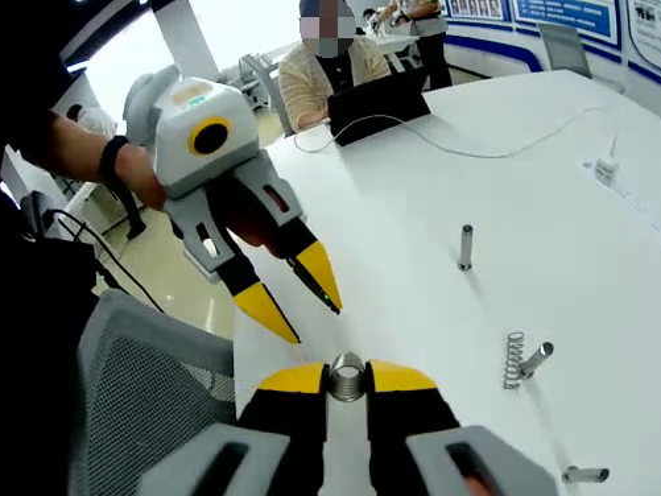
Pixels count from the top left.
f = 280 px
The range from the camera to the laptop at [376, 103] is 50.0 cm.
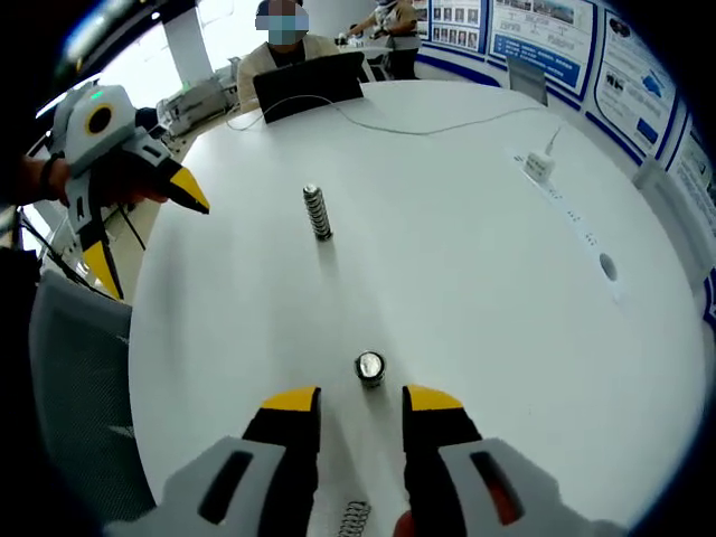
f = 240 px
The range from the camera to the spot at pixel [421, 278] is 19.2 cm.
